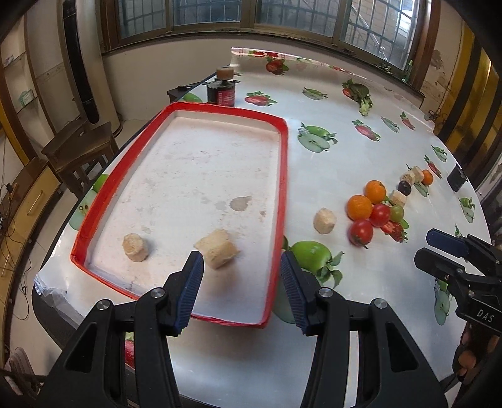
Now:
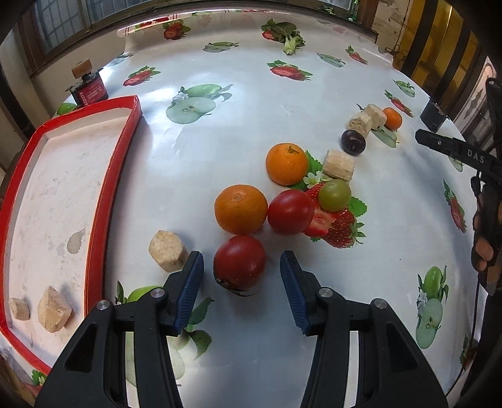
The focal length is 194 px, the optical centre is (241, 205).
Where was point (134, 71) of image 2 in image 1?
[250, 92]
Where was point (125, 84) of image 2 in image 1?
[247, 100]
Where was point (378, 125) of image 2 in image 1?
[418, 181]
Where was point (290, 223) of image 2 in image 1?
[381, 218]
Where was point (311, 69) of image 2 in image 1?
[379, 131]
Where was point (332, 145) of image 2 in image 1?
[392, 188]
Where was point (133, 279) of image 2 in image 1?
[296, 235]
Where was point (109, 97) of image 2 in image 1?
[235, 106]
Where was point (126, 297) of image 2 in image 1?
[290, 246]
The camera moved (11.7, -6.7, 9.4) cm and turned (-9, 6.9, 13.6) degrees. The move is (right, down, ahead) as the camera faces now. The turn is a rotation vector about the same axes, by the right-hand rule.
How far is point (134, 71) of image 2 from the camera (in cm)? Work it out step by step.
In image 1: (250, 92)
Lens distortion: too large to triangulate
Depth by eye: about 28.0 cm
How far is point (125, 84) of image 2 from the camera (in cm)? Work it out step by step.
In image 1: (247, 100)
Lens distortion: too large to triangulate
Depth by eye: about 25.4 cm
